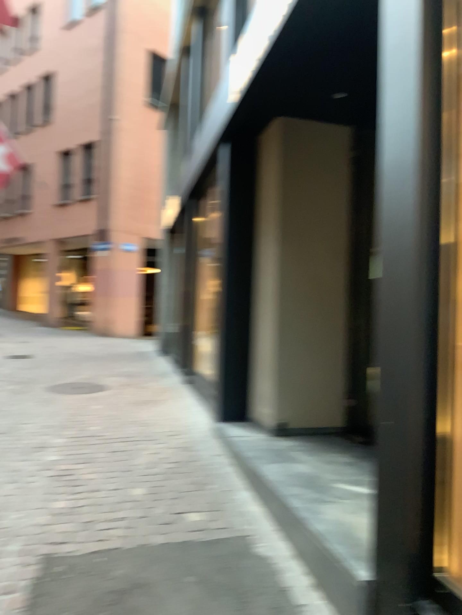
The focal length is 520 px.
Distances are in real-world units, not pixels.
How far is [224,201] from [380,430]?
3.32m

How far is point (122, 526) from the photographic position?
275 centimetres

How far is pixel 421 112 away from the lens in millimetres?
1668

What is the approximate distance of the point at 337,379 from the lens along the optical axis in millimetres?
4297

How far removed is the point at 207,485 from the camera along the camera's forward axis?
3.34 meters

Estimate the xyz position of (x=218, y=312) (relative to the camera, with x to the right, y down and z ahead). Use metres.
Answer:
(-0.10, 0.11, 4.73)

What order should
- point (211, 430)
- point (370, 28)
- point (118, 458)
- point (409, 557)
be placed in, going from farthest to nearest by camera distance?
point (211, 430) > point (118, 458) > point (370, 28) > point (409, 557)

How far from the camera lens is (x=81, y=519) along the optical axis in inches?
111

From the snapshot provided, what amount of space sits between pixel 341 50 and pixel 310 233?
1503mm

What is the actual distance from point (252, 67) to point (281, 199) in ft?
3.63

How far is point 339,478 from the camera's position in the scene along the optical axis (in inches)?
116

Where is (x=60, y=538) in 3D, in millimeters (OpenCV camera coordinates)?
(-850, 1190, 2588)

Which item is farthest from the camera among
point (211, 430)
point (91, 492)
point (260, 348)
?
point (211, 430)

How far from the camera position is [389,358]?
1.67m

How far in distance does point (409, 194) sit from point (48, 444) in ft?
11.2

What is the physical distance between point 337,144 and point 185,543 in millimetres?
3325

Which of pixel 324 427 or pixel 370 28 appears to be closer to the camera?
pixel 370 28

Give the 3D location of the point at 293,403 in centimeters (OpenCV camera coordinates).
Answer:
(52, 84, 421)

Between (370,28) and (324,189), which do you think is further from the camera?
(324,189)

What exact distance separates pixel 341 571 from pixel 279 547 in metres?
0.58

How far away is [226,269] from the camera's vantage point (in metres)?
4.69

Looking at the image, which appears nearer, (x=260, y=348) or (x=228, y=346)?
(x=260, y=348)

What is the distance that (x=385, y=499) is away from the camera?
1721 mm
